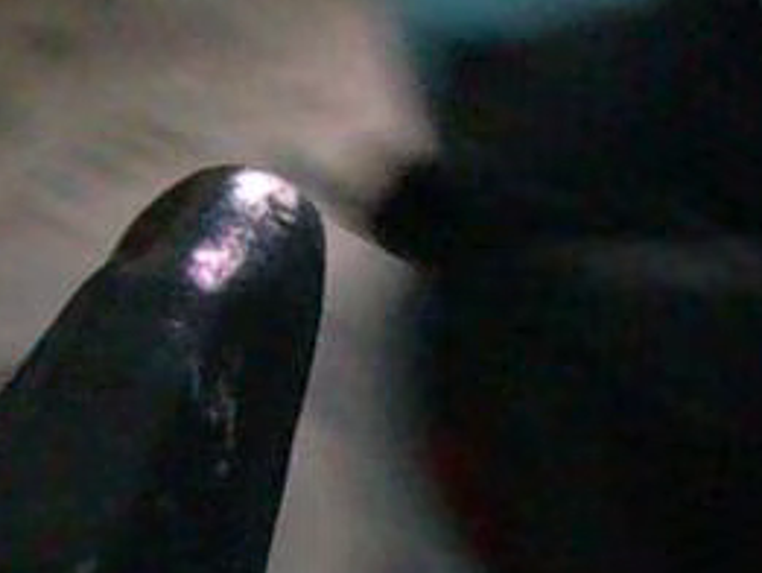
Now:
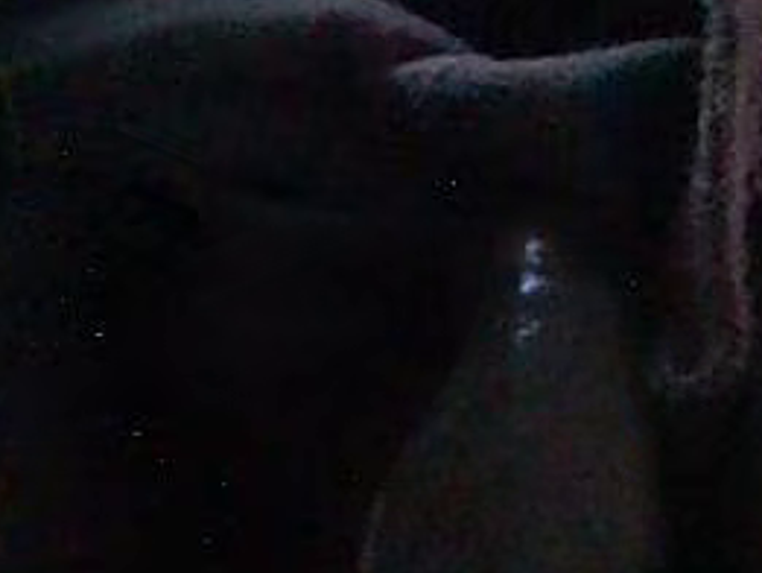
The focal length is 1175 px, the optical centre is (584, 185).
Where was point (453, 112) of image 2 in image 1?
moved
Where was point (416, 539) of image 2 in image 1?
on the gripper
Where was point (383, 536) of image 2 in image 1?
on the gripper
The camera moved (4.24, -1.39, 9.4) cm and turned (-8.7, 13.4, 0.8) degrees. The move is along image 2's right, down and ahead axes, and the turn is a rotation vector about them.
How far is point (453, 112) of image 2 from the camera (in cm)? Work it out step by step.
In image 1: it moved, so can't triangulate
Estimated depth: about 8.5 cm
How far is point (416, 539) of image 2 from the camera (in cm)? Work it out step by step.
In image 1: it moves with the camera, so can't triangulate
Estimated depth: about 6.0 cm
